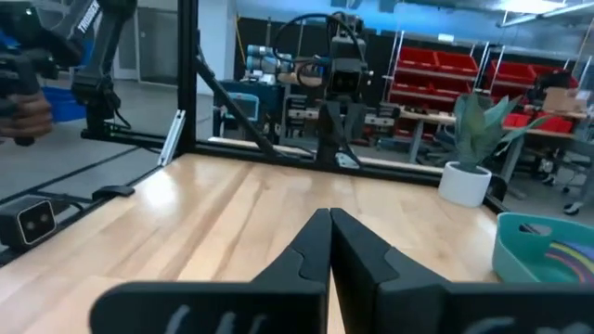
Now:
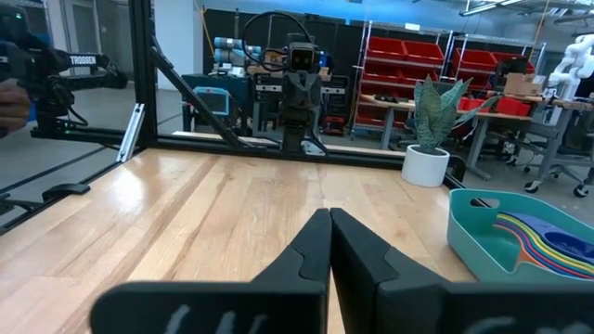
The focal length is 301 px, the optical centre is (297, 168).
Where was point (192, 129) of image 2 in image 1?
[221, 133]
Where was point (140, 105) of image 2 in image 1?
[181, 111]
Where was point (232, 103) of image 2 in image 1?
[261, 109]
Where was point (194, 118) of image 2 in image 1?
[223, 122]
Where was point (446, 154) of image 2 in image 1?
[488, 173]
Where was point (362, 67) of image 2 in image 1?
[392, 77]
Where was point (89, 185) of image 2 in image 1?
[134, 187]
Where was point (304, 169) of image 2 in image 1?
[339, 181]
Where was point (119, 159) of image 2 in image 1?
[160, 162]
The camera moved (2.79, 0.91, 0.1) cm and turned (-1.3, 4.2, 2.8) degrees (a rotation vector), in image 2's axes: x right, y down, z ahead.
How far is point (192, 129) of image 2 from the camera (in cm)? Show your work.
In image 1: (221, 133)
Lens distortion: small
With the camera's turn undone = (221, 133) rotated by (1.3, -4.2, -2.8) degrees = (195, 130)
Shift in x = 195 - 192 = 3 px, too small to triangulate
Estimated depth: about 277.3 cm
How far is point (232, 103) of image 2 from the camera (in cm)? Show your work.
In image 1: (261, 109)
Lens distortion: small
With the camera's turn undone = (261, 109) rotated by (1.3, -4.2, -2.8) degrees = (235, 104)
Shift in x = 235 - 232 = 3 px, too small to triangulate
Estimated depth: about 267.2 cm
